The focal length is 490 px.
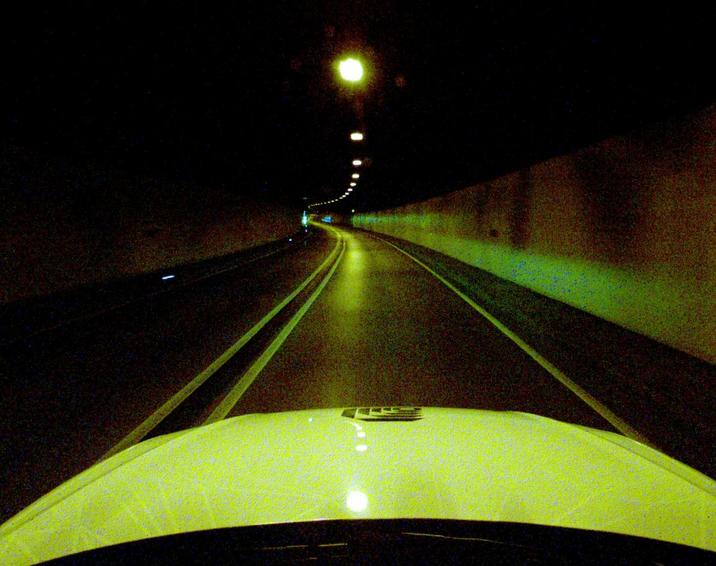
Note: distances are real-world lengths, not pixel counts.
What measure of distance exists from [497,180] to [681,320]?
27.1ft

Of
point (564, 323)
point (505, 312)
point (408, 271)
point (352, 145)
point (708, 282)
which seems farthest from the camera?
point (352, 145)

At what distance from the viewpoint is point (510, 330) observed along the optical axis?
6969mm

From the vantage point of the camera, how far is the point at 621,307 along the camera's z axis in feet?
21.5

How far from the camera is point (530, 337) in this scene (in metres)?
6.60

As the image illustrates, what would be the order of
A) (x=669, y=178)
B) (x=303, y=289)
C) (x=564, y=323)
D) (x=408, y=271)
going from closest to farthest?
(x=669, y=178)
(x=564, y=323)
(x=303, y=289)
(x=408, y=271)

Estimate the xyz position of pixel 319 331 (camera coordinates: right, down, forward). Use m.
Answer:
(-0.51, 0.66, 7.13)

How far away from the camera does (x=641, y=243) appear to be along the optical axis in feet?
19.8

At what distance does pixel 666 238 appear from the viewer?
217 inches

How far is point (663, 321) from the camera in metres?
5.66

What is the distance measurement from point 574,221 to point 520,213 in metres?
3.01

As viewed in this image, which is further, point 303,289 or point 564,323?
point 303,289

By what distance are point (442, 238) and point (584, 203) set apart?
574 inches

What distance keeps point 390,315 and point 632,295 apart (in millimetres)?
3561

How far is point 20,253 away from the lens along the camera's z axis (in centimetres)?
888

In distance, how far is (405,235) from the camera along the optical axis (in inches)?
1465

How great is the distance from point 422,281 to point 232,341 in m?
6.96

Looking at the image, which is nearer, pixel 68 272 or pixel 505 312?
pixel 505 312

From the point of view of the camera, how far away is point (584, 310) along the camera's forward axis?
7667mm

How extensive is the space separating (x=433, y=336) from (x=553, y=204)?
4.10 meters

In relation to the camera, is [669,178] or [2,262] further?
[2,262]

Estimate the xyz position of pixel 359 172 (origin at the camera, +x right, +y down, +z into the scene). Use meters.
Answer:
(0.28, -7.57, 33.33)

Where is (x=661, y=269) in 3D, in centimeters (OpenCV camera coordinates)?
(360, -16, 566)
